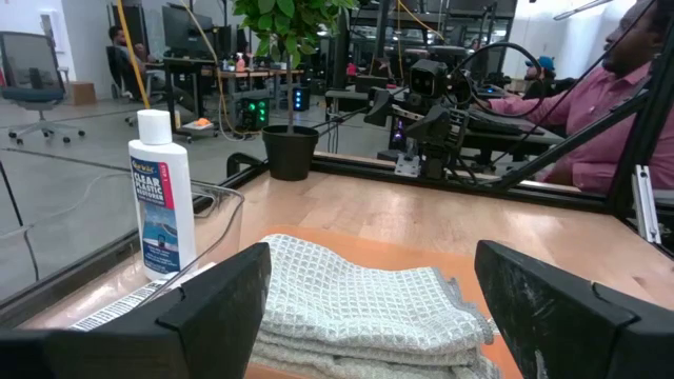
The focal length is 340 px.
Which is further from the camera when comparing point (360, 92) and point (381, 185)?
point (360, 92)

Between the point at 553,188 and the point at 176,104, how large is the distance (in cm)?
457.6

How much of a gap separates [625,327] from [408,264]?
0.395m

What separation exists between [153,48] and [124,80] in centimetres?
127.5

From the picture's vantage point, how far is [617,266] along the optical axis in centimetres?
48.1

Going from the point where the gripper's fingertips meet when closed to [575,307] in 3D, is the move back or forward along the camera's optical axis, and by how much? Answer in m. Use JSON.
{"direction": "back", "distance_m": 0.042}

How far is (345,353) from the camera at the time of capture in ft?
0.707

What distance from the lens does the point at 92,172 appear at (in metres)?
3.050

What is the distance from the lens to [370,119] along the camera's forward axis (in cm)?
55.0

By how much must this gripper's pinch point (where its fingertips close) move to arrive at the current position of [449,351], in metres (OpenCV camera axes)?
(0.058, 0.079, 0.102)

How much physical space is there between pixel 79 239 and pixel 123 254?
0.162 ft

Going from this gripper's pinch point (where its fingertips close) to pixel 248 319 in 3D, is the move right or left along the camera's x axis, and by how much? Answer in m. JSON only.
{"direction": "left", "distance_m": 0.034}

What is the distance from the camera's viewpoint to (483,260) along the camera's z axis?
102mm

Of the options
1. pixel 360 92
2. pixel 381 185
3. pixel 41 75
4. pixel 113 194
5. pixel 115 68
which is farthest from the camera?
pixel 115 68

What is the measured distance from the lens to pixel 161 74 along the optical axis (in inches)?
164.27

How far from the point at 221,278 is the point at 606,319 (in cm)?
7.7

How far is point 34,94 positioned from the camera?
3766 millimetres

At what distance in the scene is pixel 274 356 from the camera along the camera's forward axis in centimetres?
21.8

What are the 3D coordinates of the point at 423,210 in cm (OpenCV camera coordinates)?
(15.3, 3.1, 62.3)

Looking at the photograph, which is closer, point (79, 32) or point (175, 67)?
point (175, 67)

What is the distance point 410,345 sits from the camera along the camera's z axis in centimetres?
21.1

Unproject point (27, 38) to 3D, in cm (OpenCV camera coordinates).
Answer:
(-349.3, -173.5, 379.3)

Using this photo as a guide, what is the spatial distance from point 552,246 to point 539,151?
682 mm

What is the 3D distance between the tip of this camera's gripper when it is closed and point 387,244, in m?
0.382

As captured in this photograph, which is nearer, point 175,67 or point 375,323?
point 375,323

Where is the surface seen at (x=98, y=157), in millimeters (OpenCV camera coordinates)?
(-2383, -354, 3338)

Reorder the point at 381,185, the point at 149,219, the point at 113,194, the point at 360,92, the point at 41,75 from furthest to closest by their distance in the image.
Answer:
the point at 41,75, the point at 360,92, the point at 381,185, the point at 113,194, the point at 149,219
